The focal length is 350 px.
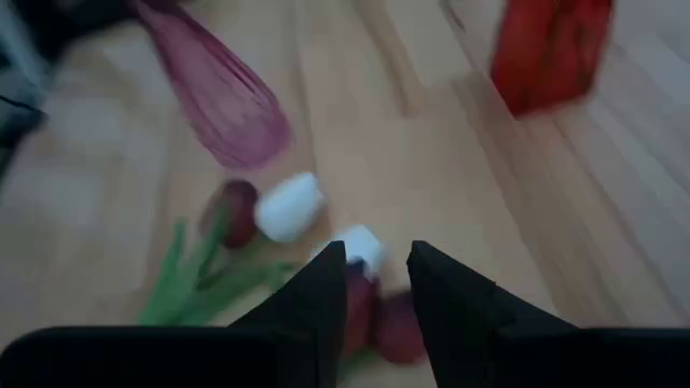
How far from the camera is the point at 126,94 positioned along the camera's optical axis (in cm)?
37.8

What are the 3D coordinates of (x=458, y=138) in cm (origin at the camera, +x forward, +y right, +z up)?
(23.6, 7.4, 3.8)

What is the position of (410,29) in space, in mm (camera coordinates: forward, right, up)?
(306, 54, 145)

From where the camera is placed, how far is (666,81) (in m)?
0.22

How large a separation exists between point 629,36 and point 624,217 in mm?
143

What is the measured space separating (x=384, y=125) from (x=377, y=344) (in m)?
0.15

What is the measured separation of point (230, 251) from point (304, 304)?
17.0cm

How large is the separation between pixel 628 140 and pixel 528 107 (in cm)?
5.8

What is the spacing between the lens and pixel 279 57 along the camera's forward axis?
0.34 m

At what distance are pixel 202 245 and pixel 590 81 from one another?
262 mm

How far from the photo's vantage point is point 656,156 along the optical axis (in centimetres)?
19.5

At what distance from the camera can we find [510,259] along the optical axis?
0.620 feet

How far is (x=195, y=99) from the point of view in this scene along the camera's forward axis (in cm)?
23.2

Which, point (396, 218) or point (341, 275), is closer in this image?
point (341, 275)

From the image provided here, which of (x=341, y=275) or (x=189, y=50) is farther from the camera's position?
(x=189, y=50)

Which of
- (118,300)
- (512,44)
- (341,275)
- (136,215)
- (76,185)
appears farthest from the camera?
(76,185)

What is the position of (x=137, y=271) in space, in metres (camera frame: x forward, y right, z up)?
(0.253, -0.153, -0.055)

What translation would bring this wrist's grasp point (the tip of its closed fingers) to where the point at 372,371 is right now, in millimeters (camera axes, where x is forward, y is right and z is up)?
(70, 2, -72)

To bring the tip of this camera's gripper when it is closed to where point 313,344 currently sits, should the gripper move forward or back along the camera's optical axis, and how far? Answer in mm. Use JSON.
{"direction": "back", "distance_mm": 56}

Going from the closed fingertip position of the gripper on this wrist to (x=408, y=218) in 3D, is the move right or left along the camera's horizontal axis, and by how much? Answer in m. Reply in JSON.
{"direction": "right", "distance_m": 0.026}

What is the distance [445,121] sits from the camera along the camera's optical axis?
24.6cm

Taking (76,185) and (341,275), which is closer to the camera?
(341,275)

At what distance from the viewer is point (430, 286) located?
8.5cm

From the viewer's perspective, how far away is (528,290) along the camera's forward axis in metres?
0.18

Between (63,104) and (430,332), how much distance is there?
1.637 feet

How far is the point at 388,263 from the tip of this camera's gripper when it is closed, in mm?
100

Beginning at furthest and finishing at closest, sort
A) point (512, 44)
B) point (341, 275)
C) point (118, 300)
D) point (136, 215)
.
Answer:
point (136, 215), point (118, 300), point (512, 44), point (341, 275)
